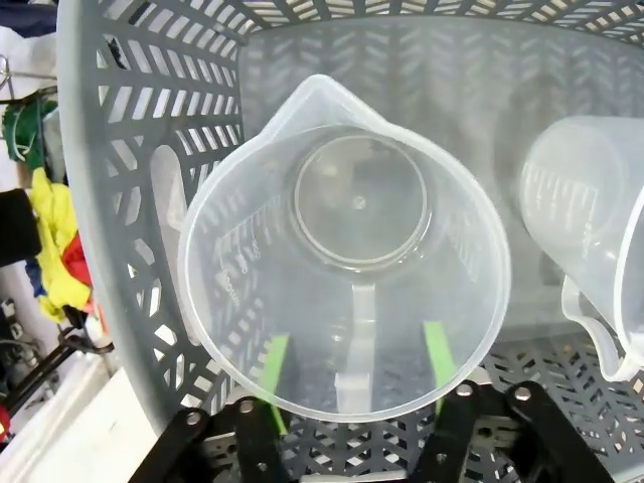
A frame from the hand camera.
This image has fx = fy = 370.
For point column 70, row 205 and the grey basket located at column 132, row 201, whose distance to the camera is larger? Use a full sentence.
Between point column 70, row 205 and the grey basket located at column 132, row 201, the more distant from the lens is point column 70, row 205.
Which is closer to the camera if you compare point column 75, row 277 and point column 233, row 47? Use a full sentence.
Between point column 75, row 277 and point column 233, row 47, the one closer to the camera is point column 233, row 47.
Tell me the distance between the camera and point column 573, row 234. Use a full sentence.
The camera's distance to point column 573, row 234 comes out to 4.8 inches.
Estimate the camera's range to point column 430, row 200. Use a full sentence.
By my estimate, point column 430, row 200 is 7.7 inches from the camera.
